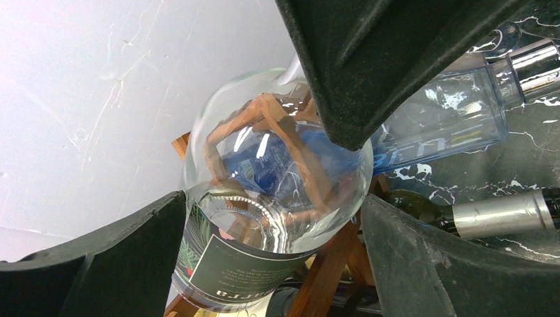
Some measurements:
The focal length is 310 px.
<question>How much distance separates the camera from the dark bottle near [506, 213] in inches?</question>
<answer>about 8.5 inches</answer>
<question>How much distance separates the camera from pixel [399, 96] in inches?</question>
<answer>about 3.7 inches</answer>
<question>How much distance separates the camera from pixel [77, 259] in inches?</question>
<answer>about 2.7 inches</answer>
<question>How much distance separates the camera from pixel [337, 79] in inches?</question>
<answer>about 3.7 inches</answer>
<question>How much distance separates the camera from pixel [313, 269] in inches?</question>
<answer>about 7.0 inches</answer>
<question>How much distance separates the camera from pixel [147, 301] in inches?</question>
<answer>about 4.0 inches</answer>
<question>I need to know which of pixel [176, 189] and pixel [531, 241] is farther from the camera.</question>
<answer>pixel [176, 189]</answer>
<question>For the log: distance between pixel [176, 189] and pixel [147, 301] in inches?</question>
<answer>about 11.1 inches</answer>
